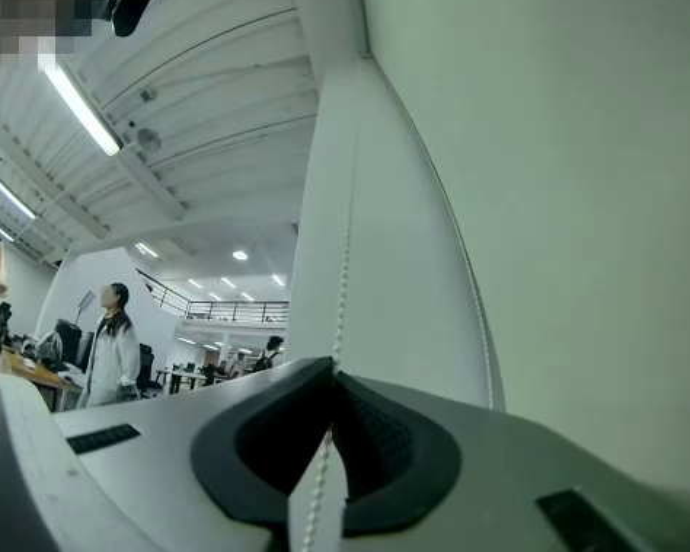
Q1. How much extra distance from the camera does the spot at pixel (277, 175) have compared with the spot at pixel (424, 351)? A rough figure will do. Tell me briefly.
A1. Close to 1489 millimetres.

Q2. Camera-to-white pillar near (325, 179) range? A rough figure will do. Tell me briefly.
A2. Approximately 361 millimetres.

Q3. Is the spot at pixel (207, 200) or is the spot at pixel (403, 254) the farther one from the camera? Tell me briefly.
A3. The spot at pixel (207, 200), by depth.

